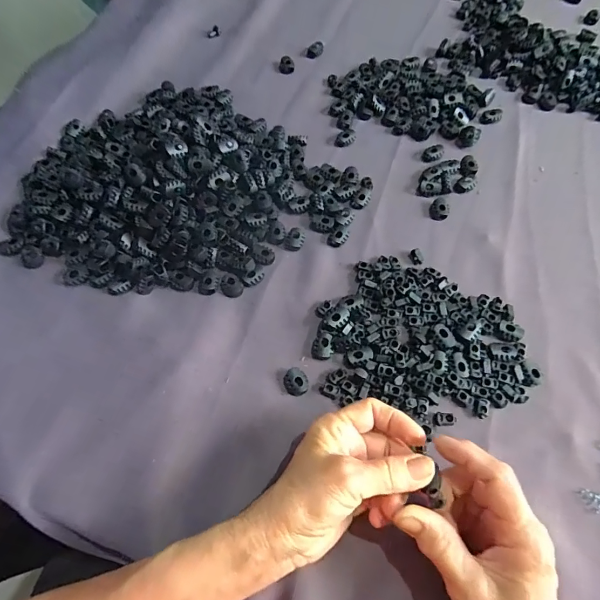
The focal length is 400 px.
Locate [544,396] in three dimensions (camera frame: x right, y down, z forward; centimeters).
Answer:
(19.9, 7.8, 32.8)

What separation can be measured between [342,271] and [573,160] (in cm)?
30.0

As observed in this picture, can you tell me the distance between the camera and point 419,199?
418 millimetres

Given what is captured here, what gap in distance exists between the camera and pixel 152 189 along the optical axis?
1.216ft

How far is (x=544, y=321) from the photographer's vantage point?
357 mm

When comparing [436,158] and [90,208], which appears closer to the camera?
[90,208]

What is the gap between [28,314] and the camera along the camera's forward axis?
346 mm

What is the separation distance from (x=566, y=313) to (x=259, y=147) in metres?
0.332

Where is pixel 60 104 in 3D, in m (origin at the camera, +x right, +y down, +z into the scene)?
(-0.278, -0.226, 0.467)

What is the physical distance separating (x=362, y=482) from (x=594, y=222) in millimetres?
366

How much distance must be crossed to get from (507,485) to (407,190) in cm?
29.4

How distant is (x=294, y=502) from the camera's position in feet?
0.754

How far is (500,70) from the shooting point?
19.66 inches

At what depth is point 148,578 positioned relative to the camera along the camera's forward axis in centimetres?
22.4

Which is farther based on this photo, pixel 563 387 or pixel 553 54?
pixel 553 54

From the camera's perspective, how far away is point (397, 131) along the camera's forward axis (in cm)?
46.0

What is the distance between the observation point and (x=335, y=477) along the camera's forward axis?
231 millimetres

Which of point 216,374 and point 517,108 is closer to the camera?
point 216,374

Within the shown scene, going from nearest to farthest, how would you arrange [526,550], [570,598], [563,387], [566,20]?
[526,550] < [570,598] < [563,387] < [566,20]

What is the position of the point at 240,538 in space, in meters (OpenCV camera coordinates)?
(-0.034, 0.136, 0.229)

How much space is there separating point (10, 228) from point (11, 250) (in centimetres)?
2.3

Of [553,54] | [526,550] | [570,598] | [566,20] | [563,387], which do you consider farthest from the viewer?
[566,20]

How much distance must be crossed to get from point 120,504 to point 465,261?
35.3 cm
